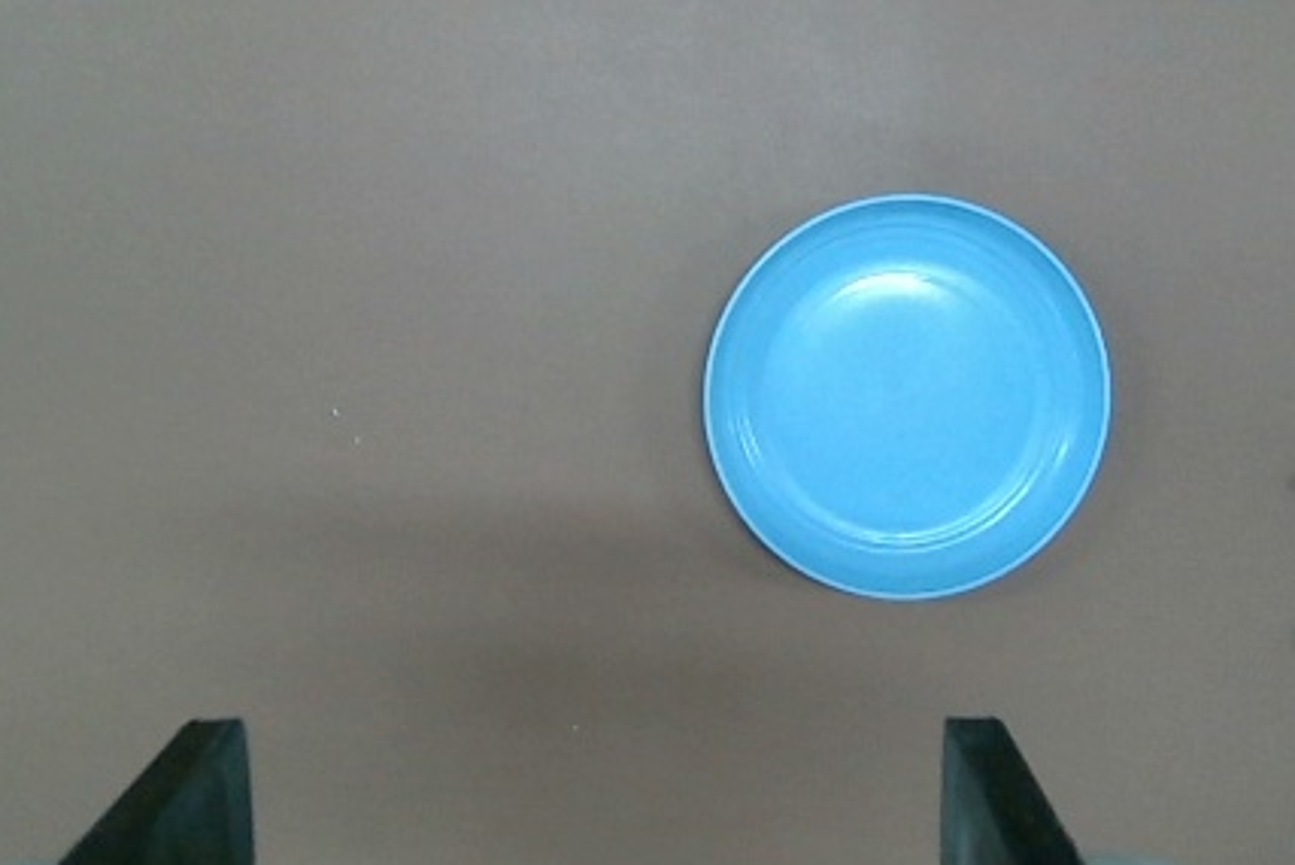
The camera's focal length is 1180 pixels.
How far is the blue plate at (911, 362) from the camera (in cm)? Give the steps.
True size ~ 19.6 cm
Edge pixels: (705, 397), (1108, 397)
Size in the image = 1108 - 705 = 403 px
Depth = focal length * true size / size in the image = 1180 * 19.6 / 403 = 57.4 cm
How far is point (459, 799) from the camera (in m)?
0.60
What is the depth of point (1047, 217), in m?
0.59
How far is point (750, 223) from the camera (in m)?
0.59
